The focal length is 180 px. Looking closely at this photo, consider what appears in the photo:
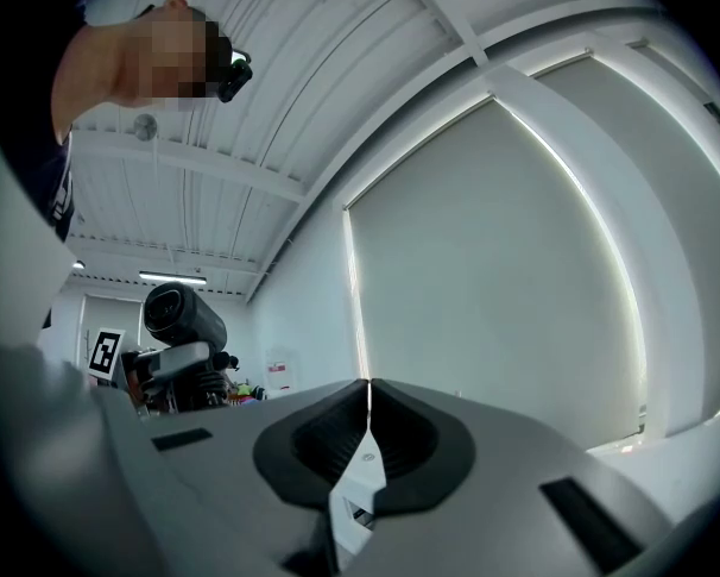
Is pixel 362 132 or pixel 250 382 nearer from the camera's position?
pixel 362 132

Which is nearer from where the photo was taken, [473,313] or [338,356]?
[473,313]

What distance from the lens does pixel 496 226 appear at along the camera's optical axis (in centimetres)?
80.9

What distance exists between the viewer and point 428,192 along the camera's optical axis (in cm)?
114.7

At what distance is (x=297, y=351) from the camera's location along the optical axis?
2050 millimetres

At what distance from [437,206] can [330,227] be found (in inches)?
41.89

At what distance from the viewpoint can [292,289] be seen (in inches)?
90.84

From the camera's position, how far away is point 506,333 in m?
0.723

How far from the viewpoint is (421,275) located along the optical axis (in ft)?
3.711

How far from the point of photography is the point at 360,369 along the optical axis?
1319 mm

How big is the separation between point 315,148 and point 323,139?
12.1cm

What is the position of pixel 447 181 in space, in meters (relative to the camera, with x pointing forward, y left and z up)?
(1.043, -0.595, 0.737)

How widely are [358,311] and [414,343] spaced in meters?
0.550

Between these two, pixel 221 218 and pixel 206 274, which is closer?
pixel 221 218

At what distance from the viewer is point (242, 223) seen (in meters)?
2.175

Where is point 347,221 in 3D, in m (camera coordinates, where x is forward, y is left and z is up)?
(1.769, 0.131, 0.682)

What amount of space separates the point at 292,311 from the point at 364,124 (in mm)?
2153

